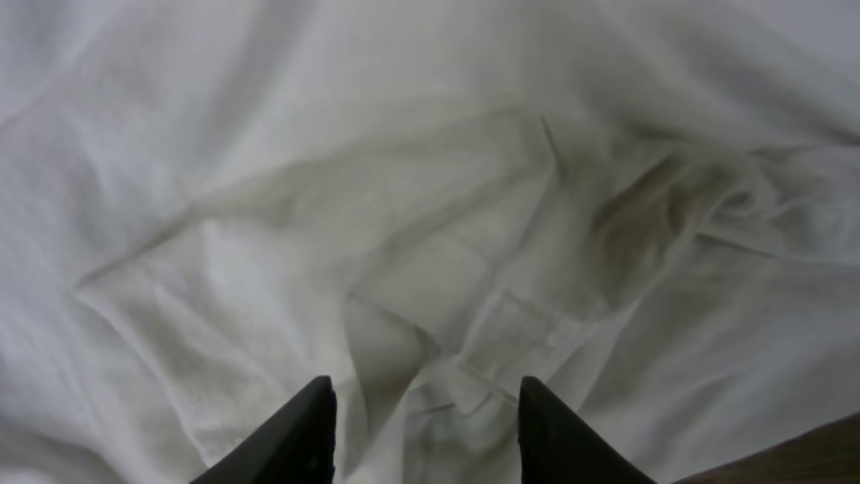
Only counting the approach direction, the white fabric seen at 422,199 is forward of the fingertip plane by 4.7 cm.
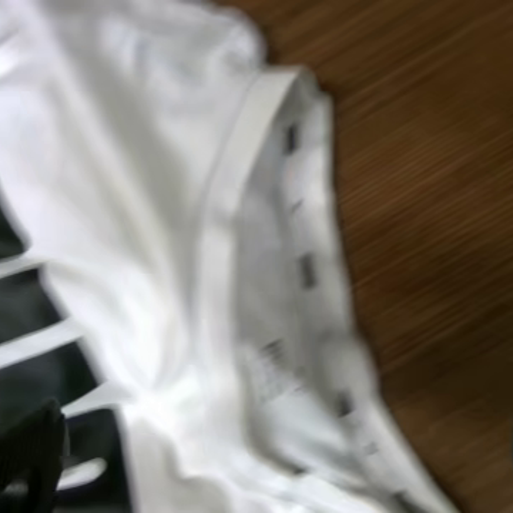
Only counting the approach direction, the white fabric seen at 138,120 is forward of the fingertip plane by 13.2 cm.
